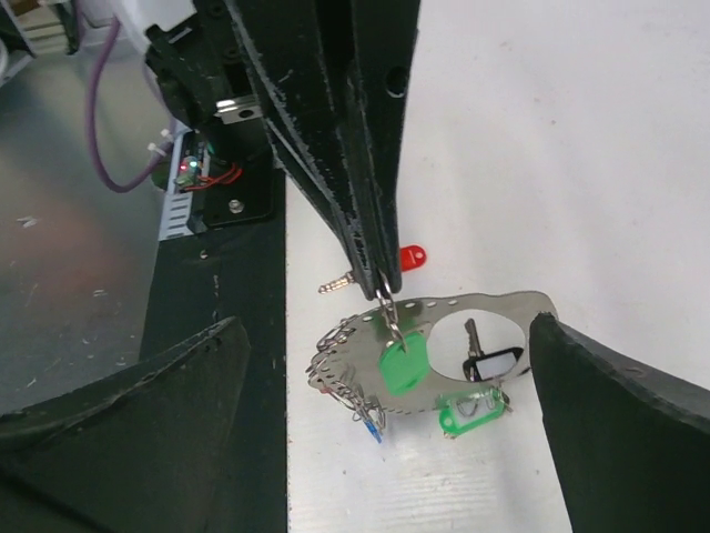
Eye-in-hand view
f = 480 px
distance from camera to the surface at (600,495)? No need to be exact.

Around 9 centimetres

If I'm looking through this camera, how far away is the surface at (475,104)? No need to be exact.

Around 49 centimetres

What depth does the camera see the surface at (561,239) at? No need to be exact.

Around 39 centimetres

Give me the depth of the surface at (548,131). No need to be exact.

Around 46 centimetres

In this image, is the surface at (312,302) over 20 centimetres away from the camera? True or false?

True

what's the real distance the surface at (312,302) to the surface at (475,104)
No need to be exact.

Around 27 centimetres

